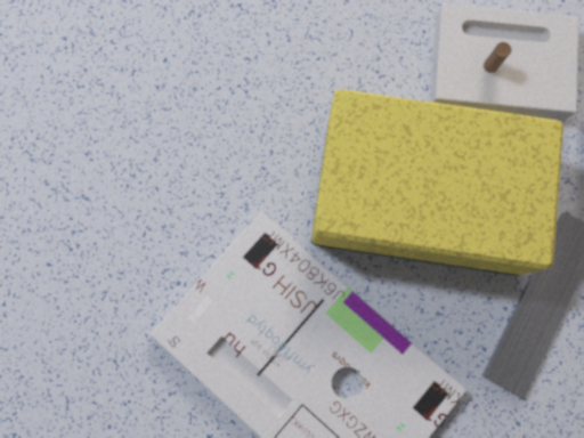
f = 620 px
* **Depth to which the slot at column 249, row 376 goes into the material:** 0.004 m
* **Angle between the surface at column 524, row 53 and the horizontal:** 0°
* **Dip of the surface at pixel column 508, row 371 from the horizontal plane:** 0°
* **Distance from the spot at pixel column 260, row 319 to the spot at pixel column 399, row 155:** 0.101 m
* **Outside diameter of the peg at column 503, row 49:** 0.008 m
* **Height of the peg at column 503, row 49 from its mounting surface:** 0.019 m
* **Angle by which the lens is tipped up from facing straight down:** 10°
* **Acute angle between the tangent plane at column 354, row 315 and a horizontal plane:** 0°
